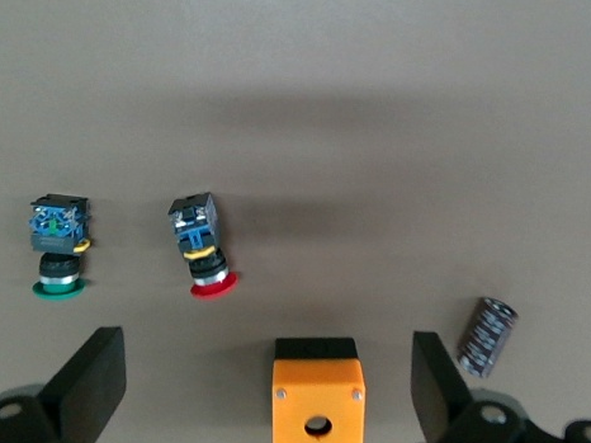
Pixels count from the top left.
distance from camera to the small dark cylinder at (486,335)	0.412 m
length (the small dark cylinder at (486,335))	0.067 m
